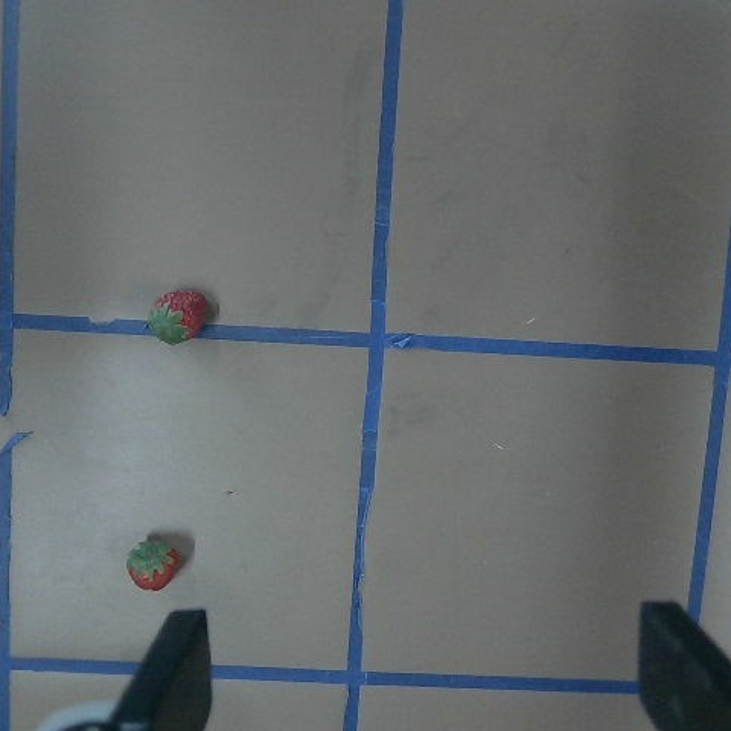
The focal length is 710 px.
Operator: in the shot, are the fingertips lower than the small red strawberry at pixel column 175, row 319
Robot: Yes.
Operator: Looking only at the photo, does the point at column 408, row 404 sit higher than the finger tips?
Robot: Yes.
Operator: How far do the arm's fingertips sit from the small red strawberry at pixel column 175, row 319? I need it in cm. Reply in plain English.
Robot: 31.6 cm from the fingertips.
